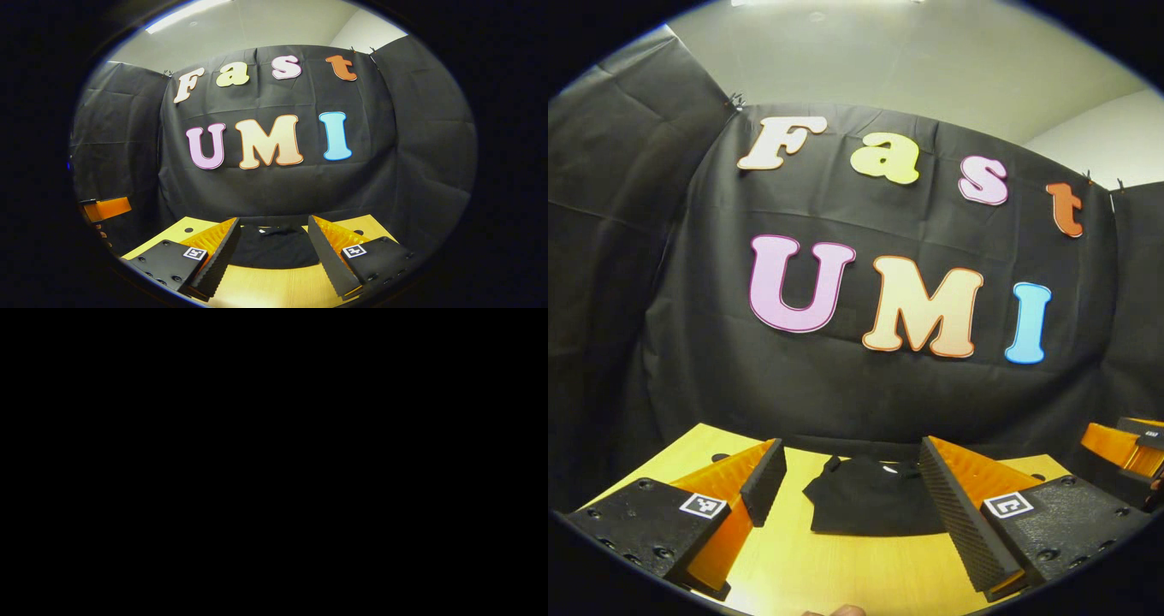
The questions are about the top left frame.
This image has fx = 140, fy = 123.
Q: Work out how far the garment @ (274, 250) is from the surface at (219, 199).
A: It's about 53.5 centimetres.
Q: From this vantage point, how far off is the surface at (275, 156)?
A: The camera is 77.2 centimetres from the surface at (275, 156).
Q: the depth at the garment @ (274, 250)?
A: The depth is 45.8 centimetres.
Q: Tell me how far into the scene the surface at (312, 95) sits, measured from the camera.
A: That's 70.9 centimetres.
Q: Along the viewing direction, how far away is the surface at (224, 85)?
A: The surface at (224, 85) sits about 76.5 centimetres away.
